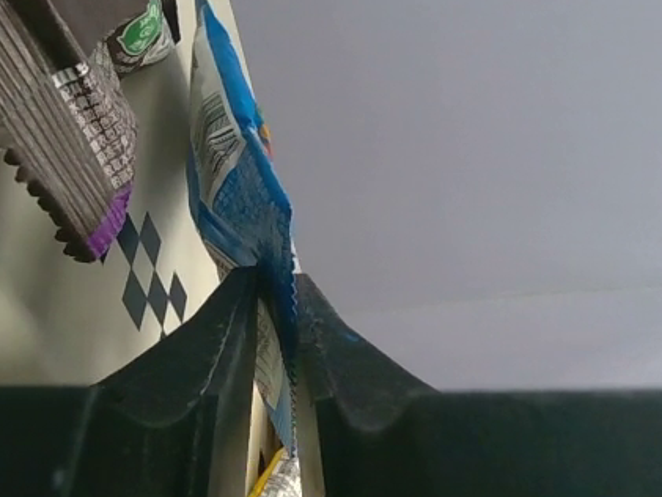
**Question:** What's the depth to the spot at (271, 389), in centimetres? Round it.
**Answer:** around 14 cm

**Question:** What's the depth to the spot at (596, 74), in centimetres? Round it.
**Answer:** around 54 cm

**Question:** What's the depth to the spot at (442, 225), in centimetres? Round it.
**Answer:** around 70 cm

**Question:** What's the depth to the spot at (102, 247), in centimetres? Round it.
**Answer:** around 10 cm

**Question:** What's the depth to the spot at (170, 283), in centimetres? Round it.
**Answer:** around 19 cm

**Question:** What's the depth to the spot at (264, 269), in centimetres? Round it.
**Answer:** around 14 cm

